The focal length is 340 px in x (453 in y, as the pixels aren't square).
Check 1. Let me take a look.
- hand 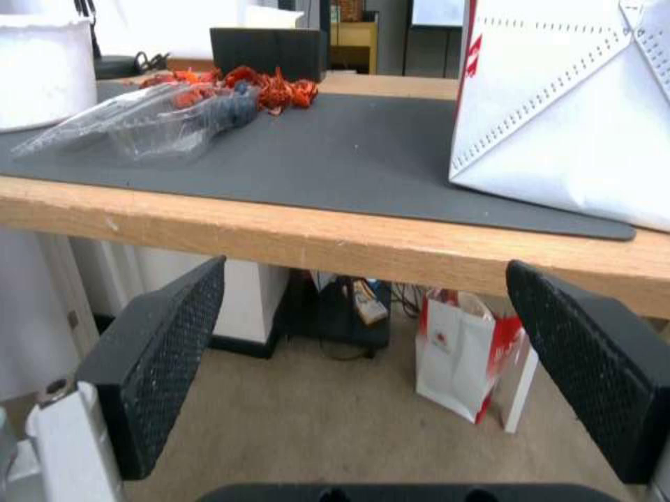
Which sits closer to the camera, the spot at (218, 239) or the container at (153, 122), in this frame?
the spot at (218, 239)
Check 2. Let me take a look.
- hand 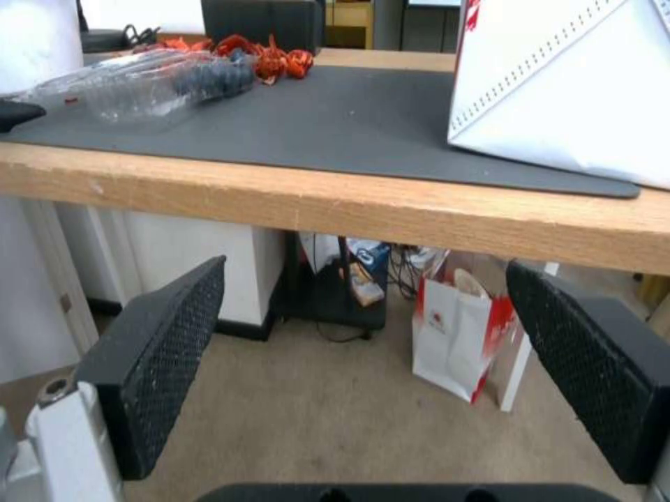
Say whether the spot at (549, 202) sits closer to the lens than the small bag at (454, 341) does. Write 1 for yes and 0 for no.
1
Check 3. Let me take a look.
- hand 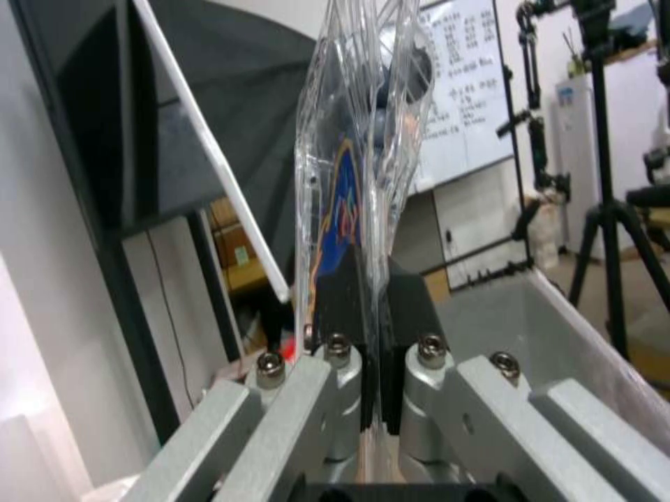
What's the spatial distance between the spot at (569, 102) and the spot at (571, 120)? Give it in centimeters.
9 cm
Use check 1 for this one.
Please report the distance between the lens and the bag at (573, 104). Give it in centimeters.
24 cm
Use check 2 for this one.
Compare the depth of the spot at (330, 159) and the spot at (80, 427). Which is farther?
the spot at (330, 159)
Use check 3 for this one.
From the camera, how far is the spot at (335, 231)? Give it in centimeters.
15 cm
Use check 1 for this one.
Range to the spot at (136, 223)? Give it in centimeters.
26 cm
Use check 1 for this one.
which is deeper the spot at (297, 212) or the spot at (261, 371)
the spot at (261, 371)
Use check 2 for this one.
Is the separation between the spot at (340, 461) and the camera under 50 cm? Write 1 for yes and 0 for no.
0
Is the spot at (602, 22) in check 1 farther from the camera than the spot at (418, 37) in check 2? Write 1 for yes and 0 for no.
0
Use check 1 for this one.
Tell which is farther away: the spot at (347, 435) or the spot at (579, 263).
the spot at (347, 435)
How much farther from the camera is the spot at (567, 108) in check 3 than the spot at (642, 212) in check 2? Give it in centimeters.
202 cm
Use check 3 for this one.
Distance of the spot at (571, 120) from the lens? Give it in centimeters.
223 cm
